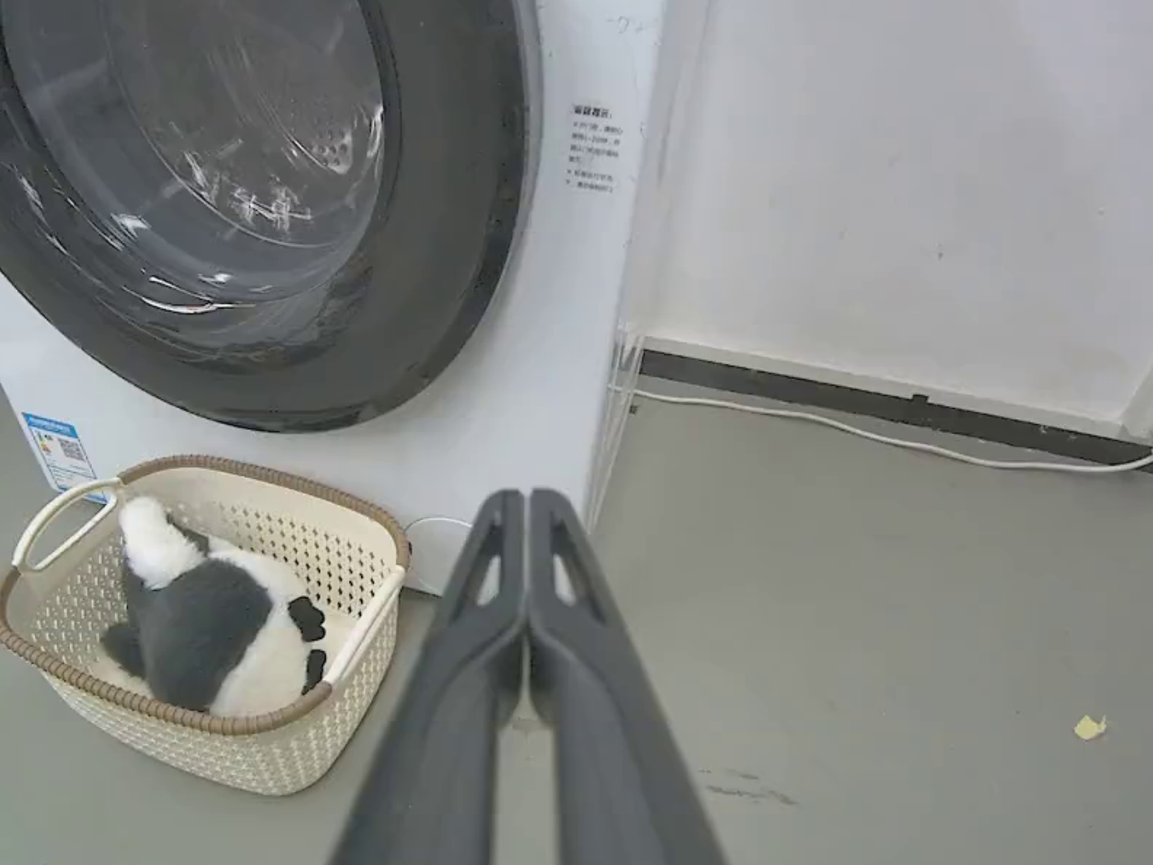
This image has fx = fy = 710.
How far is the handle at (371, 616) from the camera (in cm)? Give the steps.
Actual span: about 10.1 cm
Opposite edges: (327, 683), (403, 570)
Span in pixels = sqrt((403 - 327)^2 + (683 - 570)^2) = 136 px
Depth = focal length * actual span / span in pixels = 710 * 10.1 / 136 = 52.7 cm
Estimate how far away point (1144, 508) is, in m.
0.900
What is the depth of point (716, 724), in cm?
65.2
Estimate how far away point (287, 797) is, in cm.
58.0
